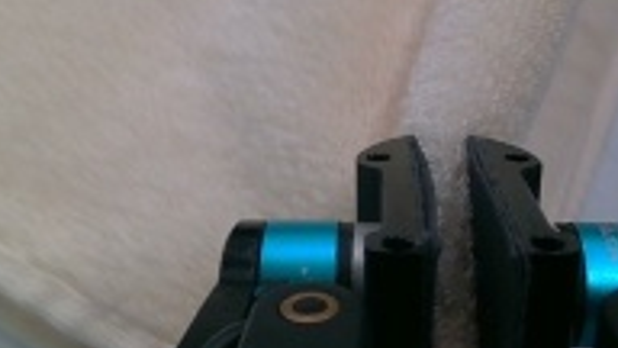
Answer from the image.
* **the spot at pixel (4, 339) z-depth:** 13 cm.
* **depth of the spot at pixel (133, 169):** 16 cm.
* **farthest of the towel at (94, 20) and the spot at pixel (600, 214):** The towel at (94, 20).
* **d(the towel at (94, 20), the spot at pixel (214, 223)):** 7 cm.
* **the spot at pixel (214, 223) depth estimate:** 15 cm.
